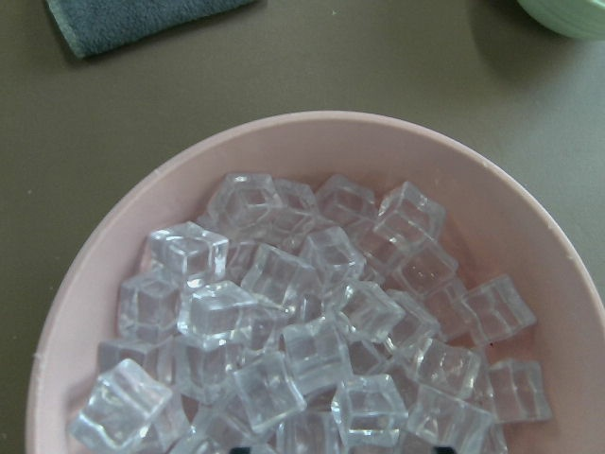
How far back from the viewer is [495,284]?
0.192 meters

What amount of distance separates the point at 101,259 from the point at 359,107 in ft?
0.593

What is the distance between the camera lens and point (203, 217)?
0.606 ft

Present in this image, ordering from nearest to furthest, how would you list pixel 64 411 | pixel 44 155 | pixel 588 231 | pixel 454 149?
pixel 64 411 < pixel 454 149 < pixel 44 155 < pixel 588 231

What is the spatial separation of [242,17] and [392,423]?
242 mm

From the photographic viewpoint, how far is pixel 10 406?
0.216 meters

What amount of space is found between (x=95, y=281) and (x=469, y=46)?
0.267 m

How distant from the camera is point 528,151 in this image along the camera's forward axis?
28.2 cm

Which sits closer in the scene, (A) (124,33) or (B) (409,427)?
(B) (409,427)

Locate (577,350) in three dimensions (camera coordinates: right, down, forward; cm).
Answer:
(10.8, 4.9, 17.1)

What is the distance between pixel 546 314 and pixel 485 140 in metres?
0.135

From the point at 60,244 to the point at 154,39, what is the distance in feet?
0.431

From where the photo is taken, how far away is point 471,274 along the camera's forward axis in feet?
0.694

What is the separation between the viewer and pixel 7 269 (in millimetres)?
228

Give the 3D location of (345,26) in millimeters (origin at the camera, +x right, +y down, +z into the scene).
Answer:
(27, -128, 281)

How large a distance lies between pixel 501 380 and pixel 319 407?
79mm

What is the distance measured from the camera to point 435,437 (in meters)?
0.177

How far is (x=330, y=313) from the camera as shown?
0.192 meters

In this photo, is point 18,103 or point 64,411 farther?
point 18,103

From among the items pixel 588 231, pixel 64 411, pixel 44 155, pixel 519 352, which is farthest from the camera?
pixel 588 231

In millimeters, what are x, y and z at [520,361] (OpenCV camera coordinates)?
(93, 58, 187)

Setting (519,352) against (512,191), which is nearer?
(512,191)

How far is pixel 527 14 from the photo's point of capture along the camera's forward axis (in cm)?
30.1
